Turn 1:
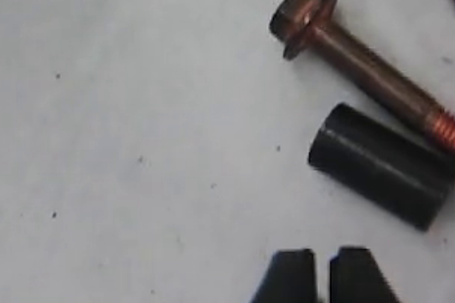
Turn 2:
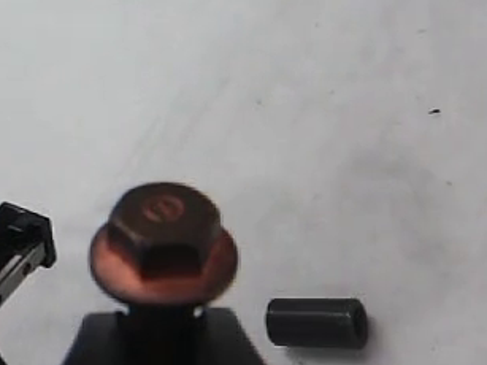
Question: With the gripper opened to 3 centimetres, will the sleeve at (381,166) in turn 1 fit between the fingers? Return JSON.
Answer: {"value": true}

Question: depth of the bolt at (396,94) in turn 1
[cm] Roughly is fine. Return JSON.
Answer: {"value_cm": 18}

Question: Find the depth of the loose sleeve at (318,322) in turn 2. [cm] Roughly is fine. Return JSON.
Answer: {"value_cm": 28}

